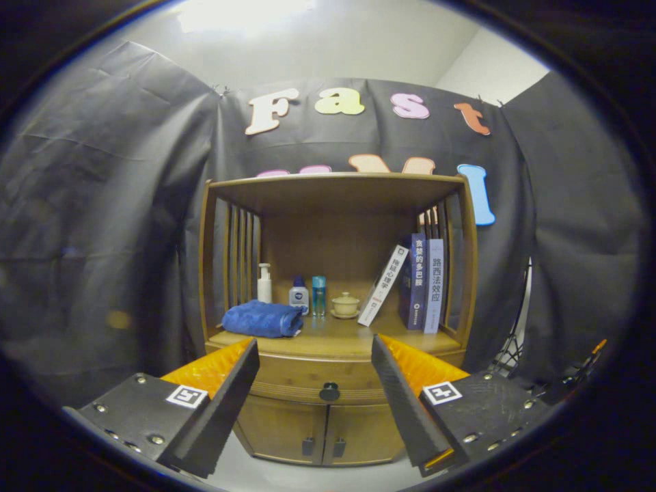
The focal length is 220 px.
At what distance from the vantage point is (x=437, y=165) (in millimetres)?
791

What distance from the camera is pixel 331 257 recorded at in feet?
2.428

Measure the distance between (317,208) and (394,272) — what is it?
303 millimetres

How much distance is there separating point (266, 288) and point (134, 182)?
2.044 ft

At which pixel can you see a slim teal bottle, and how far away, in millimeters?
[318,295], 642 millimeters

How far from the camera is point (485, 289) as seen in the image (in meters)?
0.732

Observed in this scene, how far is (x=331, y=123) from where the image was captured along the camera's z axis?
0.831 meters

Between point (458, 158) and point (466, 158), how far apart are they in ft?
0.165

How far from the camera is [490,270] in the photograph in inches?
28.98

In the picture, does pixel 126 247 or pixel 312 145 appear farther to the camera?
pixel 312 145

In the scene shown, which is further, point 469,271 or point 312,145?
point 312,145

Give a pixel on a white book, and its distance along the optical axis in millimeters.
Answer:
(382, 286), 551 millimeters

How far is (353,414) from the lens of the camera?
33.4cm

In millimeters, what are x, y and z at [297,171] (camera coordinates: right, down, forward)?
(-115, -335, 822)

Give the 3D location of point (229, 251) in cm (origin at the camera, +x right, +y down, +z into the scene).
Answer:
(-26.1, 1.6, 55.8)

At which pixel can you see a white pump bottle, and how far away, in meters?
(264, 283), 0.643 meters

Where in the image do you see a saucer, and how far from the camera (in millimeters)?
(345, 316), 614 millimeters

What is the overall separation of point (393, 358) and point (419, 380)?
27 mm

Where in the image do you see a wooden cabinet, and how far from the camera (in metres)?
(469,273), 0.370 metres

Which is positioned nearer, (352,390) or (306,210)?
(352,390)

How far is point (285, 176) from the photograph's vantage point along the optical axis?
0.416 metres

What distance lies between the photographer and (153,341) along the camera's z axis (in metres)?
0.555
